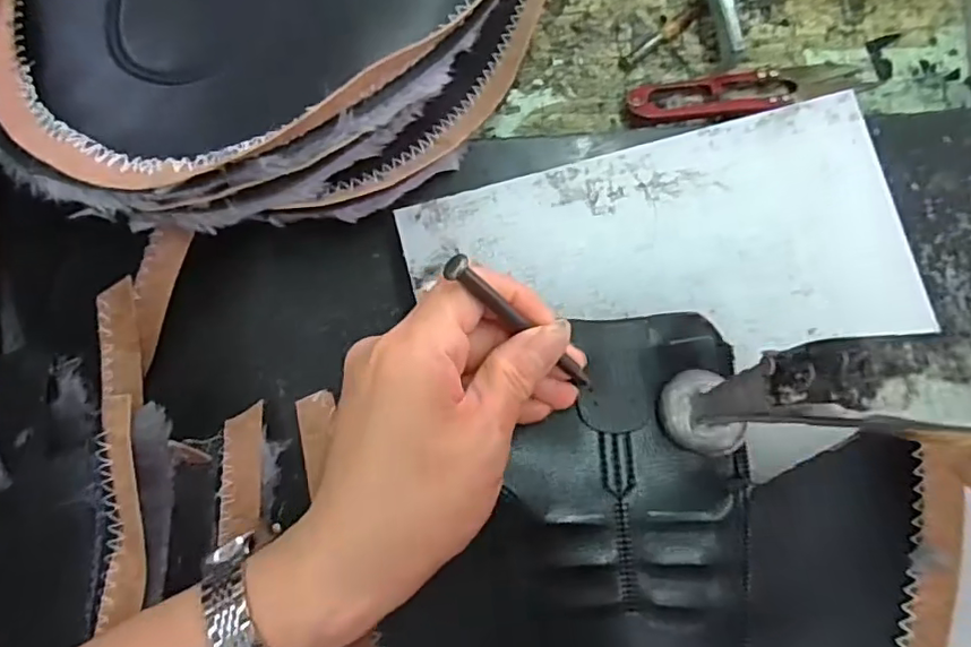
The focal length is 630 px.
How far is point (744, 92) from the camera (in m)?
0.308
